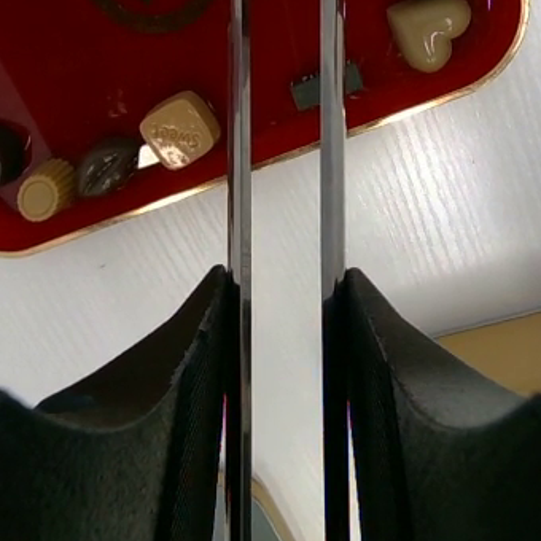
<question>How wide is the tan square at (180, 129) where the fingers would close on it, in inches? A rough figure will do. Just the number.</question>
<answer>1</answer>
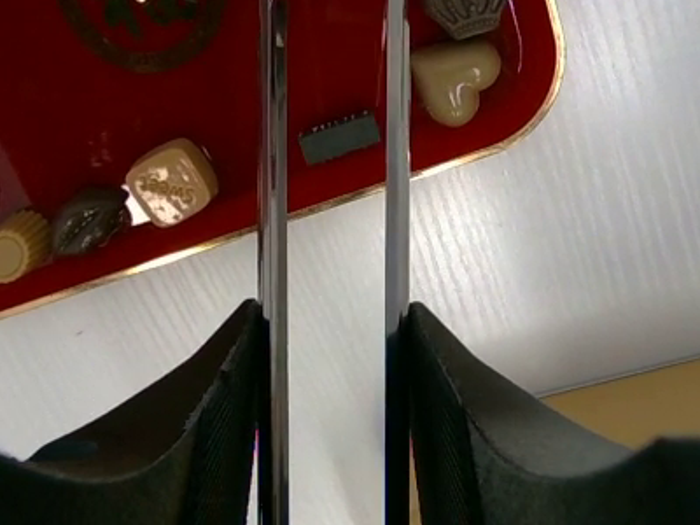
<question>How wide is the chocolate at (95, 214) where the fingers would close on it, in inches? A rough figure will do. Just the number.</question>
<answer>1</answer>
